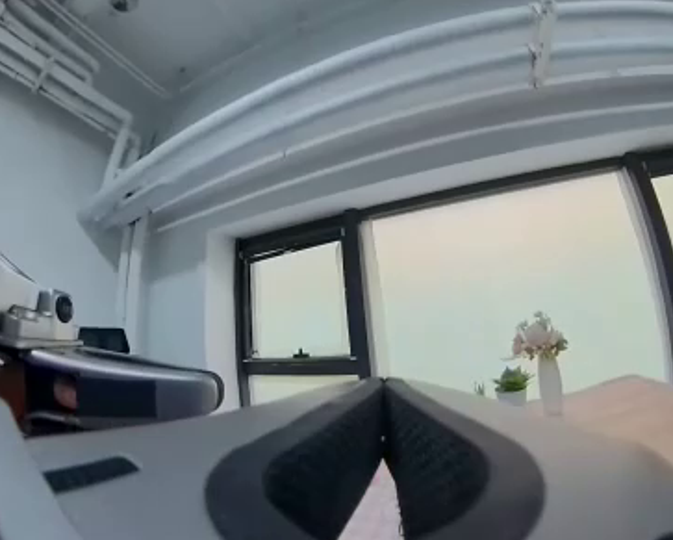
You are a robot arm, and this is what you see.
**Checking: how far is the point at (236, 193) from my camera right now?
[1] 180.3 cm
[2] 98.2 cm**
[1]

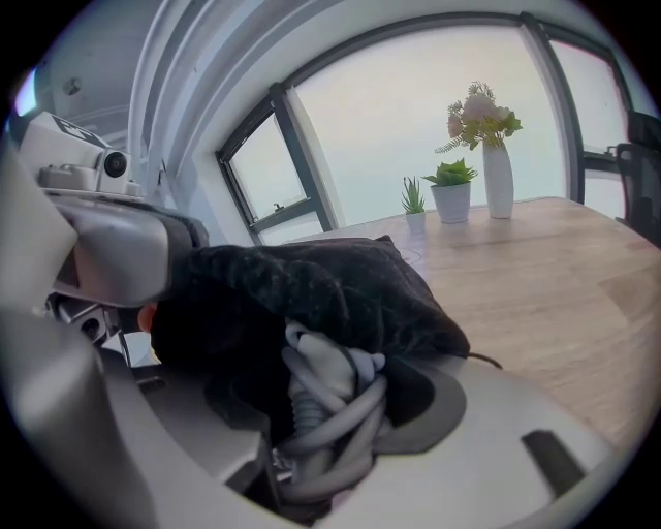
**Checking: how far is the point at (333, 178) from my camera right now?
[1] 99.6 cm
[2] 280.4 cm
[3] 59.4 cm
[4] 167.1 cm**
[1]

